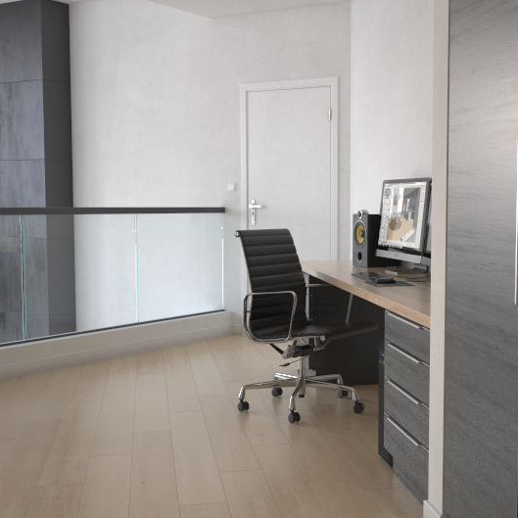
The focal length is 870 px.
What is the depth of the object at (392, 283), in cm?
428.8
